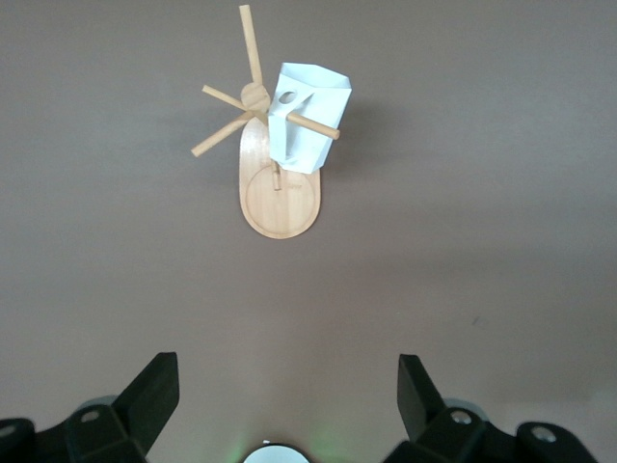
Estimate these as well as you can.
pixel (524, 98) depth ... 624 millimetres
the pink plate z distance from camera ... not visible
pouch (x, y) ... not in view
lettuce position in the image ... lettuce not found
pixel of the rack ... (280, 201)
